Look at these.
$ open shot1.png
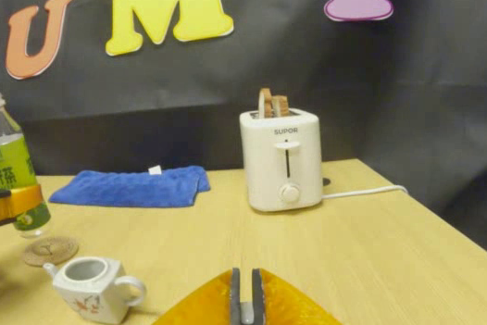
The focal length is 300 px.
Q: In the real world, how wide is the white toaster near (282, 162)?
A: I'd say 0.120 m.
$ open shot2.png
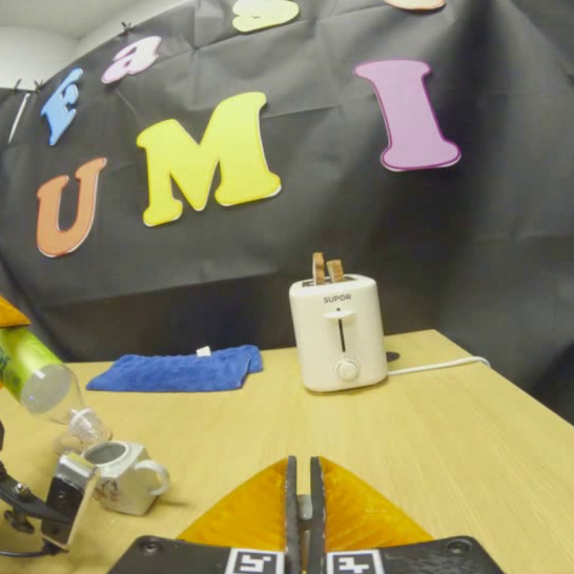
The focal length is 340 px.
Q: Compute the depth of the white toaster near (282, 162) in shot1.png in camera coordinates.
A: It's about 0.443 m away.
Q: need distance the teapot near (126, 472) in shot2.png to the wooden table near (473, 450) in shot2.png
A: roughly 0.297 m
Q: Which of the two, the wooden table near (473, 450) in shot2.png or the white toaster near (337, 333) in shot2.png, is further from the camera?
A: The farther one is the white toaster.
